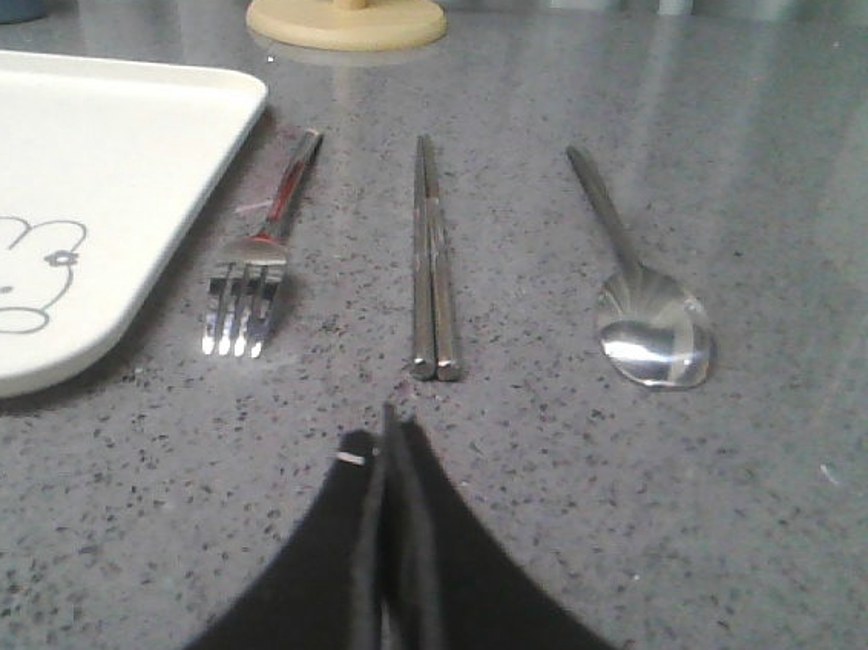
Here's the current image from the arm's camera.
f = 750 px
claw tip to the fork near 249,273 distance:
141 mm
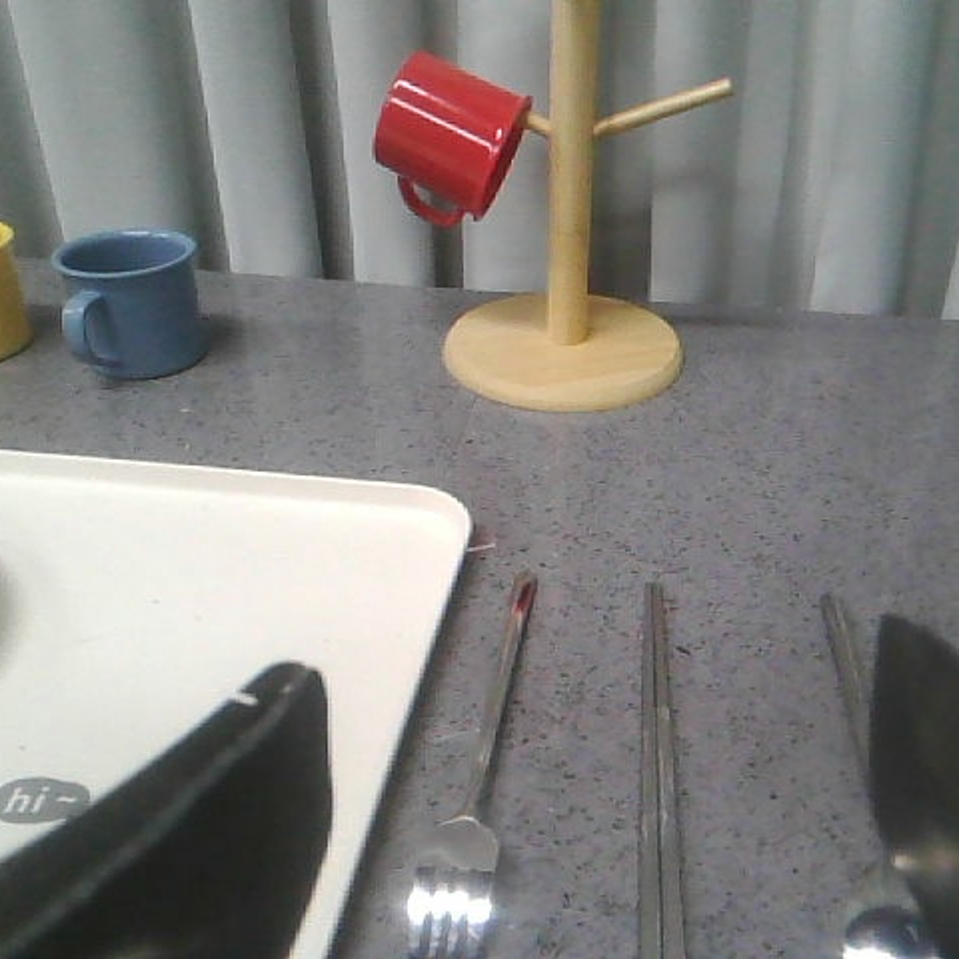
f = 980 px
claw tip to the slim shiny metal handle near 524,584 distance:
309 mm
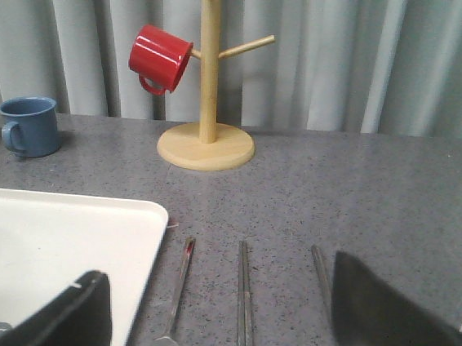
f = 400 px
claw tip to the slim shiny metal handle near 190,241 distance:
310 mm
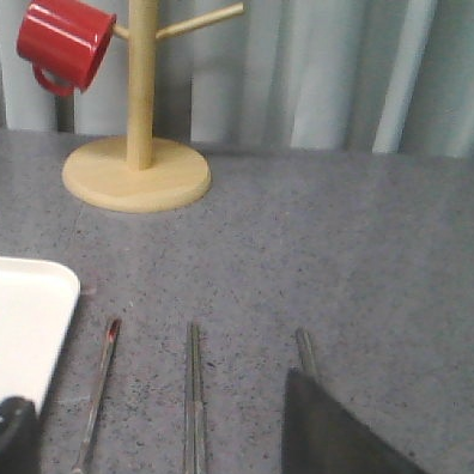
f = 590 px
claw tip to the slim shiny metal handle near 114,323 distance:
297 mm
